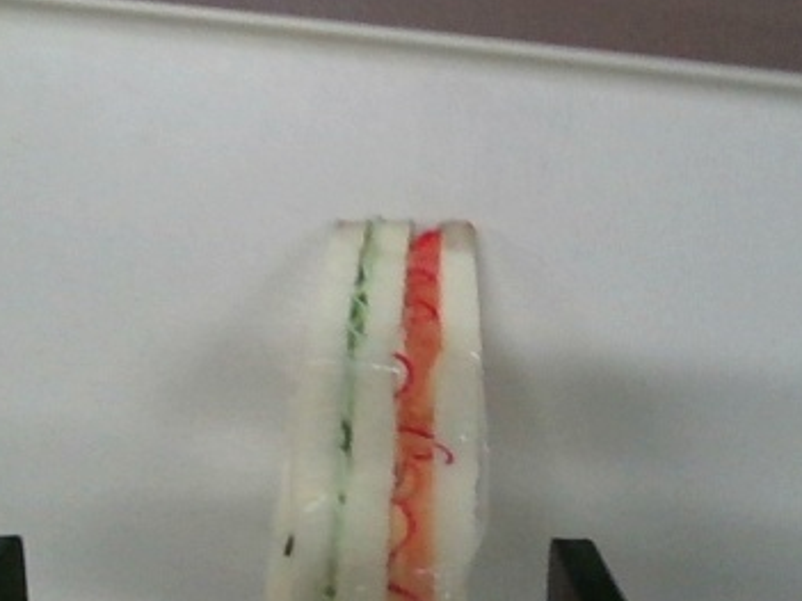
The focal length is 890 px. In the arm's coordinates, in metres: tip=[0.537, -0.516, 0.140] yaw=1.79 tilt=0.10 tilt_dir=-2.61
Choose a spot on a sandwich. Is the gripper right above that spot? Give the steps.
Sandwich: pixel (382, 471)
Where the gripper would land: (321, 446)
Offset right in the image ≈ 0.016 m
Offset up in the image ≈ -0.006 m
Image right, in the arm's axes = (cos(yaw), sin(yaw)) = (cos(1.79), sin(1.79)) = (-0.217, 0.976)
Image up, in the arm's axes = (-sin(yaw), cos(yaw)) = (-0.976, -0.217)
Move = offset right * image right + offset up * image up = 0.016 * (-0.217, 0.976) + (-0.006) * (-0.976, -0.217) = (0.002, 0.017) m
Goal = tip + move = (0.537, -0.516) + (0.002, 0.017) = (0.539, -0.499) m
Length of the move = sqrt(0.002^2 + 0.017^2) = 0.017 m
Lined up (within 0.02 m)? 0.017 < 0.02, so yes
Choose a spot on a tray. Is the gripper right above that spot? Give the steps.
Tray: pixel (35, 300)
Where the gripper would land: (321, 446)
Offset right in the image ≈ -0.103 m
Offset up in the image ≈ 0.032 m
Image right, in the arm's axes = (cos(yaw), sin(yaw)) = (cos(1.79), sin(1.79)) = (-0.217, 0.976)
Image up, in the arm's axes = (-sin(yaw), cos(yaw)) = (-0.976, -0.217)
Move = offset right * image right + offset up * image up = -0.103 * (-0.217, 0.976) + 0.032 * (-0.976, -0.217) = (-0.009, -0.107) m
Goal = tip + move = (0.537, -0.516) + (-0.009, -0.107) = (0.528, -0.623) m
Length of the move = sqrt((-0.009)^2 + (-0.107)^2) = 0.107 m
Lined up (within 0.02 m)? 0.107 >= 0.02, so no
